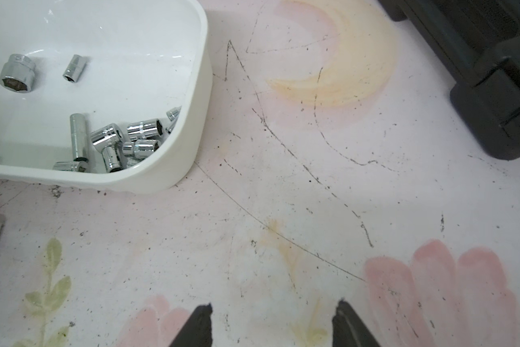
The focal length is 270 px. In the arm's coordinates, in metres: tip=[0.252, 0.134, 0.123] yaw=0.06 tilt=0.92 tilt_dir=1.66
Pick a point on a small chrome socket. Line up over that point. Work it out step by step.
Small chrome socket: at (16, 78)
Spot straight below the gripper: (276, 312)
Error right in the picture ≈ -0.253 m
Error up in the picture ≈ 0.190 m
Picture right, in the arm's axes = (cos(yaw), sin(yaw)) = (cos(0.06), sin(0.06)) = (0.998, 0.060)
Picture up, in the arm's axes = (-sin(yaw), cos(yaw)) = (-0.060, 0.998)
Move = error right · picture right + error up · picture up = -0.253 · (0.998, 0.060) + 0.190 · (-0.060, 0.998) = (-0.264, 0.174) m
Goal = tip + move = (0.252, 0.134) + (-0.264, 0.174) = (-0.012, 0.308) m
Distance to move = √((-0.264)² + 0.174²) = 0.316 m
Lined up before the move (within 0.02 m)? 0.316 ≥ 0.02, so no
